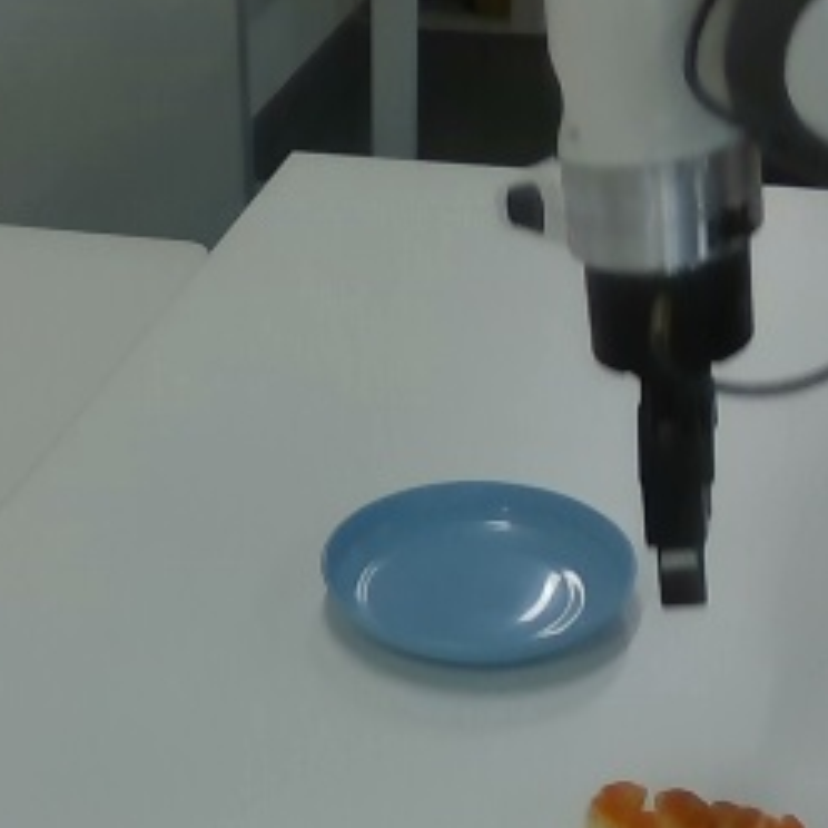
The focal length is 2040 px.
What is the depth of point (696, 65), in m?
0.862
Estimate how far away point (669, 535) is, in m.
0.943
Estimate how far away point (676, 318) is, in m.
0.925
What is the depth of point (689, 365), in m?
0.935
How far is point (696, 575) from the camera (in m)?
0.978
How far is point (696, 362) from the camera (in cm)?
93.5
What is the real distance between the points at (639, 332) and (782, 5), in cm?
19.0
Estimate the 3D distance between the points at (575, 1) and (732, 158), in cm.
9.8
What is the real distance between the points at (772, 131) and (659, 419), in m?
0.170
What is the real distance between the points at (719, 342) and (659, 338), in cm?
2.8
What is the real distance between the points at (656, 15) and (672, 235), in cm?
9.6
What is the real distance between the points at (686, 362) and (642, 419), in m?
0.044
